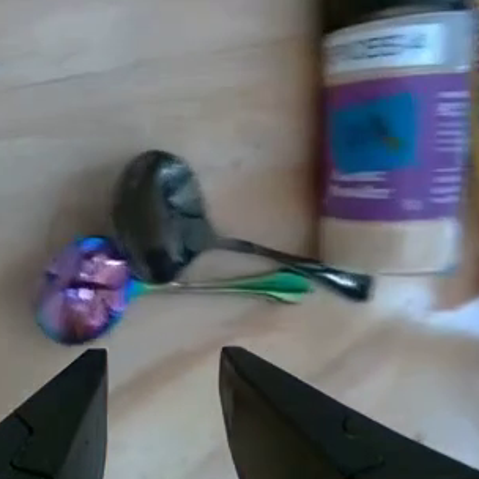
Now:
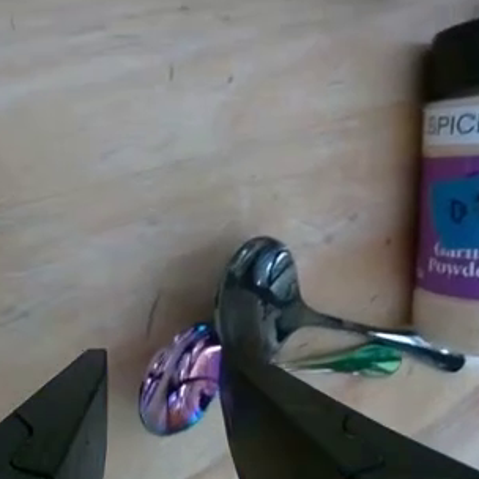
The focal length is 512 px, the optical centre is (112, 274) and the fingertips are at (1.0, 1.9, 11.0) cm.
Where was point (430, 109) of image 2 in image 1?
[329, 39]
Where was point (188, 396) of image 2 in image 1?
[91, 302]
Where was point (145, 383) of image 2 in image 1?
[41, 286]
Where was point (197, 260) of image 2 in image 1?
[98, 176]
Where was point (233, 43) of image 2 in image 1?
out of view
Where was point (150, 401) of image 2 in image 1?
[47, 303]
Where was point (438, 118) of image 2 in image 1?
[336, 47]
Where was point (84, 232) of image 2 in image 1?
out of view
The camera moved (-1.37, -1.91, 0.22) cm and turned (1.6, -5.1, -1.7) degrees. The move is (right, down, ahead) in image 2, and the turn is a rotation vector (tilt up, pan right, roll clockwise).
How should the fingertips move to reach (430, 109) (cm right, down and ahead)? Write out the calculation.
Same point in image 1: (329, 39)
Lens distortion: small
Corrected for the turn = (329, 39) rotated by (-1.6, 5.1, 1.7) degrees = (389, 54)
Parallax in y = 54 − 109 = -55 px
Pixels from centre = 54 − 274 = -220 px
Depth = (focal length × move down − pixels from centre × move ahead) ÷ parallax = (512 × (-1.91) − (-220) × 0.22) ÷ (-55) = (-977.92 − (-48.4)) ÷ (-55) = -929.52 ÷ (-55) = 16.9 cm
Right of the camera = (x − centre x) × depth ÷ focal length = (430 − 112) × 16.9 ÷ 512 = 10.5 cm
Down from the camera = (y − centre y) × depth ÷ focal length = (109 − 274) × 16.9 ÷ 512 = -5.4 cm
From the fingertips = (right, down, depth) − fingertips = (10.5, -5.4, 16.9) − (1.0, 1.9, 11.0) = (9.5, -7.3, 5.9) cm
Is that point where the fingertips would close? no
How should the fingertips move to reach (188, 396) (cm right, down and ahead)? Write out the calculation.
Same point in image 1: (91, 302)
Lens distortion: small
Corrected for the turn = (91, 302) rotated by (-1.6, 5.1, 1.7) degrees = (136, 316)
Parallax in y = 316 − 396 = -80 px
Pixels from centre = 316 − 274 = 42 px
Depth = (focal length × move down − pixels from centre × move ahead) ÷ parallax = (512 × (-1.91) − 42 × 0.22) ÷ (-80) = (-977.92 − 9.24) ÷ (-80) = -987.16 ÷ (-80) = 12.3 cm
Right of the camera = (x − centre x) × depth ÷ focal length = (188 − 112) × 12.3 ÷ 512 = 1.8 cm
Down from the camera = (y − centre y) × depth ÷ focal length = (396 − 274) × 12.3 ÷ 512 = 2.9 cm
From the fingertips = (right, down, depth) − fingertips = (1.8, 2.9, 12.3) − (1.0, 1.9, 11.0) = (0.8, 1.0, 1.3) cm
Is that point where the fingertips would close? maybe
